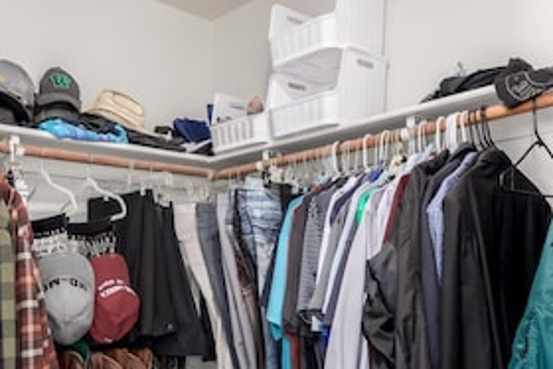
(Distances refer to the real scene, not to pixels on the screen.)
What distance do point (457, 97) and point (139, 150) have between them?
1.04 meters

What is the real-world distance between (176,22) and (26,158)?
106 cm

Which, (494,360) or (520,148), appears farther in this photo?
(520,148)

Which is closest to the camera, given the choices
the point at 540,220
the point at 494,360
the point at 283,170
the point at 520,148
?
the point at 494,360

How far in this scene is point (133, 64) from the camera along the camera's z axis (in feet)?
8.51

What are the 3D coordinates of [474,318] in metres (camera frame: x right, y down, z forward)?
(0.43, 0.30, 1.34)

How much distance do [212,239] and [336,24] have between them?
812 millimetres

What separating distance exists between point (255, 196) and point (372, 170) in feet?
1.33

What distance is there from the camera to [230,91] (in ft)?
9.18

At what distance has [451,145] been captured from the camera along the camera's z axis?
5.57ft

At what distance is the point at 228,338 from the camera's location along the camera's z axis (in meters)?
1.92

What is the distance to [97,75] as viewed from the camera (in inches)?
96.2

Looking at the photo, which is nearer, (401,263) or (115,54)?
(401,263)

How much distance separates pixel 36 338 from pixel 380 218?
0.96 meters

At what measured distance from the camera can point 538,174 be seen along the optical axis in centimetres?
186

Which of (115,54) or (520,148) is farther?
(115,54)

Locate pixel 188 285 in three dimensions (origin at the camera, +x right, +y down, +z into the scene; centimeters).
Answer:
(-30, 34, 197)

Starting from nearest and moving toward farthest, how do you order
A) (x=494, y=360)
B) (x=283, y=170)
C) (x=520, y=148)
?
(x=494, y=360), (x=520, y=148), (x=283, y=170)

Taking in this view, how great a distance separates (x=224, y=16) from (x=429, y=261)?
1.88 metres

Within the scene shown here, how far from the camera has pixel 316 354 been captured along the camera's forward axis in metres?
1.66

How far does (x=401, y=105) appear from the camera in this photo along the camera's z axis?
222 centimetres

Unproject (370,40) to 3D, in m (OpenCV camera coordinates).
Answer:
(0.31, -0.48, 2.20)

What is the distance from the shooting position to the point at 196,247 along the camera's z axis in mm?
2021
